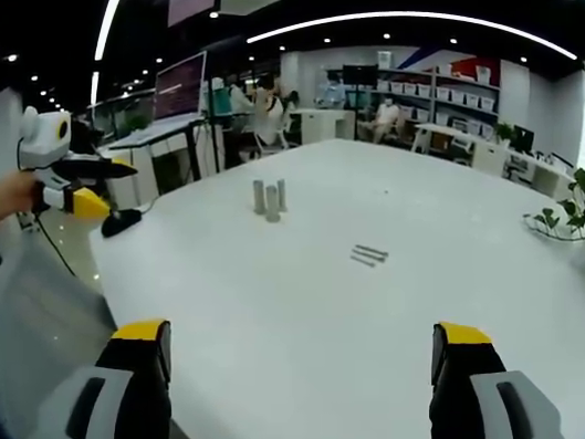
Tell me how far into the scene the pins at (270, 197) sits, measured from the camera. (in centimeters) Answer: Maybe 41.7 cm.
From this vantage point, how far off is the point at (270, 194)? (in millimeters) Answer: Maybe 415 mm.
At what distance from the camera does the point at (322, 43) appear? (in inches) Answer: The depth is 186.4 in.
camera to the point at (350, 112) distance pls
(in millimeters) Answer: Somewhere near 3717 mm.
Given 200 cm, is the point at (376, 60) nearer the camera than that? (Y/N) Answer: N
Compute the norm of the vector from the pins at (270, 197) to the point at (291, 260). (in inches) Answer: Close to 5.4 in.
